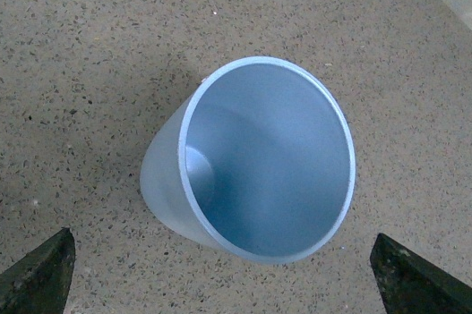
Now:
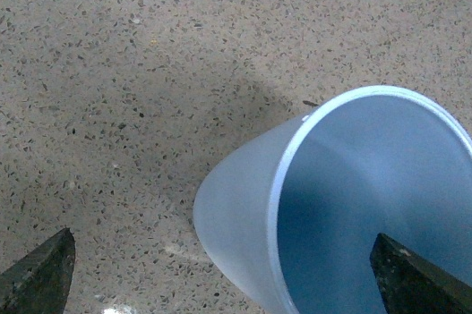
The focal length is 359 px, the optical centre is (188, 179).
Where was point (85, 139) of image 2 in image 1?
[41, 124]
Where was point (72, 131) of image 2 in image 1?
[29, 118]
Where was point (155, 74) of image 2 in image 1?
[100, 67]
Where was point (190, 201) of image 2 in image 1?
[137, 174]
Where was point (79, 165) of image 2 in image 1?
[36, 147]
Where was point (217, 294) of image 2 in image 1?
[166, 253]
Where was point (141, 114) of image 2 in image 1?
[90, 101]
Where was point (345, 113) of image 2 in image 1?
[242, 81]
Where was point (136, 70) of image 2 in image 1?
[83, 63]
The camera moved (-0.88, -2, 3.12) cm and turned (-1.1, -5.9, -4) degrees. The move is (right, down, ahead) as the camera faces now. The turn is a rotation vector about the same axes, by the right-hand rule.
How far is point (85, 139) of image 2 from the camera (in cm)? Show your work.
In image 1: (41, 124)
Lens distortion: small
Corrected for the turn = (41, 124) rotated by (1.1, 5.9, 4) degrees = (86, 110)
Disparity in y = 110 - 139 = -29 px
Pixels from centre = 110 - 179 = -69 px
Depth = (focal length * move down - pixels from centre * move ahead) / disparity = (359 * (-2) - (-69) * 3.12) / (-29) = (-718 - (-215.28)) / (-29) = -502.72 / (-29) = 17.3 cm
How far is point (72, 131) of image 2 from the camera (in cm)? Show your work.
In image 1: (29, 118)
Lens distortion: small
Corrected for the turn = (29, 118) rotated by (1.1, 5.9, 4) degrees = (76, 104)
Disparity in y = 104 - 131 = -27 px
Pixels from centre = 104 - 179 = -75 px
Depth = (focal length * move down - pixels from centre * move ahead) / disparity = (359 * (-2) - (-75) * 3.12) / (-27) = (-718 - (-234)) / (-27) = -484 / (-27) = 17.9 cm
